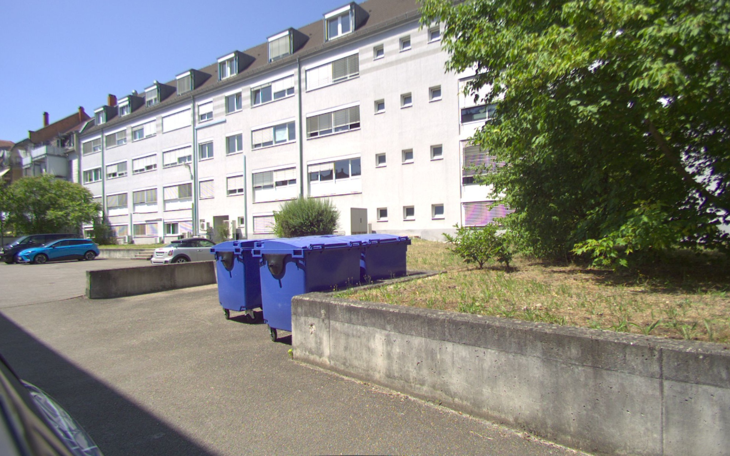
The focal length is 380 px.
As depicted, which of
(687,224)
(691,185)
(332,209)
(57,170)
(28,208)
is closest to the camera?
(687,224)

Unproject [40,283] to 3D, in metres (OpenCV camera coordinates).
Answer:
(-11.64, 2.01, 13.83)

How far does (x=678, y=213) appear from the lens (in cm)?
458

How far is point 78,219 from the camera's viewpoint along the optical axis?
3559cm

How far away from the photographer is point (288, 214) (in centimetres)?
1928

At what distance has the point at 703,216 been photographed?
14.2ft

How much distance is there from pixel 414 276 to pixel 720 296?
11.7ft

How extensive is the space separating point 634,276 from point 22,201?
46079mm

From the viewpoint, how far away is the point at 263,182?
1069 inches

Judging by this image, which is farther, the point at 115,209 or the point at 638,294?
the point at 115,209

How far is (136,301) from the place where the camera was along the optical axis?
28.6ft

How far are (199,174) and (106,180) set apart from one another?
15960mm

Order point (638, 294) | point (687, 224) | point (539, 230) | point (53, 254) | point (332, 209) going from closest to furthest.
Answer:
point (638, 294) < point (687, 224) < point (539, 230) < point (332, 209) < point (53, 254)

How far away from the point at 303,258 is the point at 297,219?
1446cm

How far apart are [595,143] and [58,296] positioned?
12300 mm

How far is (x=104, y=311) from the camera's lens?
7565 millimetres

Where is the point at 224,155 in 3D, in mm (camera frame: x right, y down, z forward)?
(-10407, -5338, 29342)

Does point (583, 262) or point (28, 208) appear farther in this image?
point (28, 208)

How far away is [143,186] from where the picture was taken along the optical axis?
35.7 meters

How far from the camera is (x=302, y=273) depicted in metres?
4.46

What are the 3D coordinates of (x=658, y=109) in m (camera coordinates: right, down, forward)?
(3.26, -1.24, 4.13)

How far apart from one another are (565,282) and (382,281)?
2361 mm

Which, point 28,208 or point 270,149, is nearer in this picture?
point 270,149
